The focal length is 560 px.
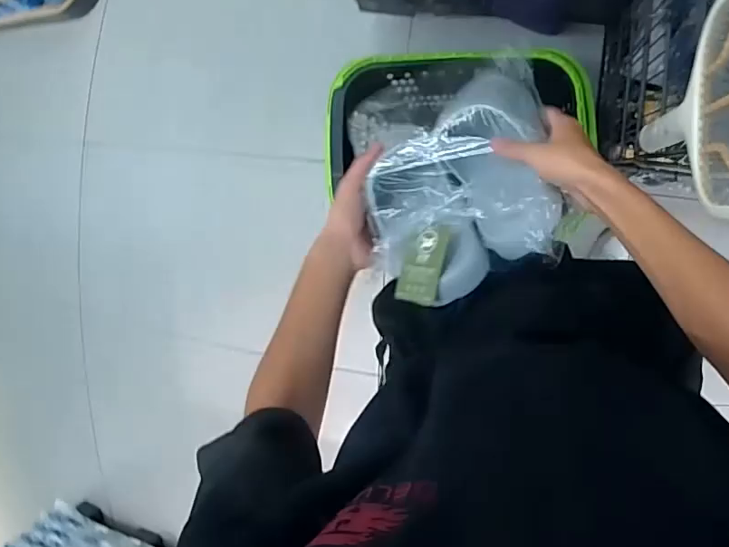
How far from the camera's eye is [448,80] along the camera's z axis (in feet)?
2.221

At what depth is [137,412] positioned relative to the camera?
6.676 feet

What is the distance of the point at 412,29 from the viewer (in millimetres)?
1478

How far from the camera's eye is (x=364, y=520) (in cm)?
26.1

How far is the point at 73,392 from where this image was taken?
217.4 centimetres

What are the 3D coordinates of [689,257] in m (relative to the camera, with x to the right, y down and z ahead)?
(0.266, -0.010, 0.404)

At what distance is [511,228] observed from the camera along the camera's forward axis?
1.670ft

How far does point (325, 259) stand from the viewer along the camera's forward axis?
0.596 metres

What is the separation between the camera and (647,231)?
0.432 m

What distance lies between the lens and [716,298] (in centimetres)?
38.1
